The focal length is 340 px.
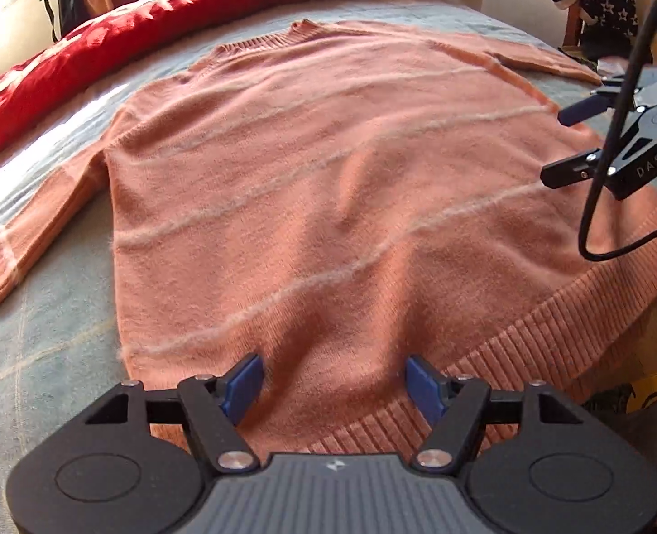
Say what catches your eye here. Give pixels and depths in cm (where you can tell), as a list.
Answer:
- red duvet (89, 57): 43.6 cm
- black cable (596, 182)
- dark star-patterned garment (606, 2)
- salmon-pink sweater (338, 179): 22.3 cm
- ribbed hem (542, 338): 15.7 cm

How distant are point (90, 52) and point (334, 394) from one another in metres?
0.725

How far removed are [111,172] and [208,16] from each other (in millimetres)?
523

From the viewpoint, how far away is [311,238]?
7.70 inches

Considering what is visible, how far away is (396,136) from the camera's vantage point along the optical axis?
0.803 feet

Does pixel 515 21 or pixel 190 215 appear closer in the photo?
pixel 190 215

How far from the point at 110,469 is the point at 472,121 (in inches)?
12.58

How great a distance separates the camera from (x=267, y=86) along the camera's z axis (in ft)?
1.002

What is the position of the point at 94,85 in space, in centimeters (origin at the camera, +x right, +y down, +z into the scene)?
(-46.5, -36.7, 48.0)

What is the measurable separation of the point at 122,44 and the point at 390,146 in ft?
1.994

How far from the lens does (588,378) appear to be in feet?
0.497

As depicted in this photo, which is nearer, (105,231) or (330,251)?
(330,251)

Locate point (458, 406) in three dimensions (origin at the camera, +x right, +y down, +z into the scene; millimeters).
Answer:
(34, 36, 77)

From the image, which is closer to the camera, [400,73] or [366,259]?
[366,259]

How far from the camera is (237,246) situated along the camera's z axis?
0.201 meters

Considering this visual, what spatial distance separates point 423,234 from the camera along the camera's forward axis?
19.3cm

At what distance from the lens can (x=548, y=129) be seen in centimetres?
26.4

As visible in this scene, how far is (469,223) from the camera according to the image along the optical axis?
0.197 metres
